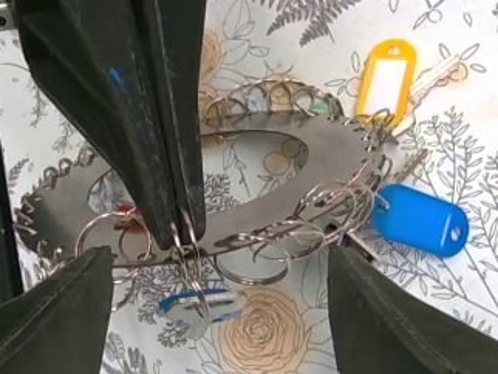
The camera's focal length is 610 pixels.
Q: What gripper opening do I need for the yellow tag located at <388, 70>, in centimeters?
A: 2.2 cm or so.
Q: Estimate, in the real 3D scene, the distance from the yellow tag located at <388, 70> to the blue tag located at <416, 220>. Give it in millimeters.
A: approx 80 mm
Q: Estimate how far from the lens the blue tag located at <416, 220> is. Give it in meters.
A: The depth is 0.240 m.
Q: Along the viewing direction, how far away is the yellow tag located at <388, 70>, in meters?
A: That's 0.283 m.
